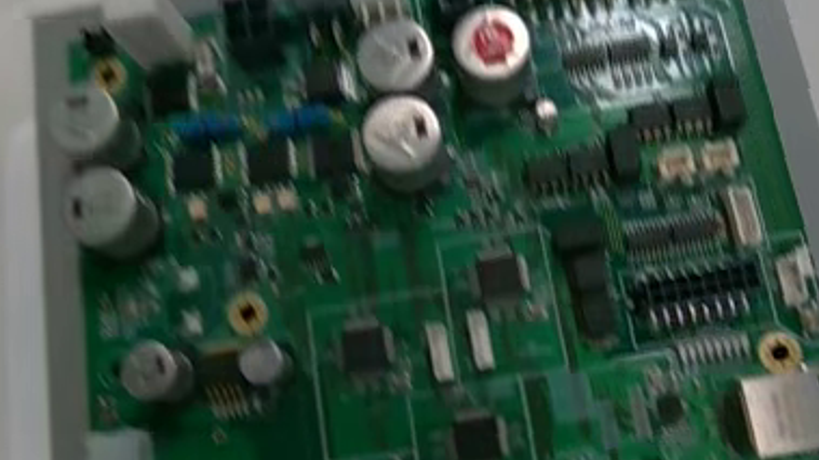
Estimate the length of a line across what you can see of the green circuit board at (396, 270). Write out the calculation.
Physical size ≈ 17.0 cm
Opposite edges: (88, 319), (799, 207)
Size in the image = √((799 − 88)² + (319 − 207)²) = 720 px
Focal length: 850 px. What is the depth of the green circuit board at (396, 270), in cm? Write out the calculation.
Depth = focal length × physical size ÷ size in the image = 850 × 17.0 ÷ 720 = 20.1 cm
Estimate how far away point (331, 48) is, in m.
0.212
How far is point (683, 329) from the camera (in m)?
0.192
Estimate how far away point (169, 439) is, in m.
0.197
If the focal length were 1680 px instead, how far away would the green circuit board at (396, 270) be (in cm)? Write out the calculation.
Depth = focal length × physical size ÷ size in the image = 1680 × 17.0 ÷ 720 = 39.7 cm
